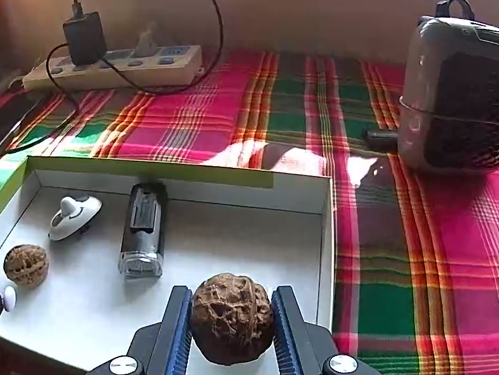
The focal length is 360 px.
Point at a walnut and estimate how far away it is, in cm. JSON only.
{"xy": [231, 311], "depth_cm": 10.3}
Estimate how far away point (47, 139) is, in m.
0.343
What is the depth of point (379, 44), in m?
0.423
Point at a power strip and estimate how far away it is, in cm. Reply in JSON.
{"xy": [167, 67], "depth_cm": 38.8}
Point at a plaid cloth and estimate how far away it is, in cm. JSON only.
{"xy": [472, 280], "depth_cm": 19.7}
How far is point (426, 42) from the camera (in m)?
0.205
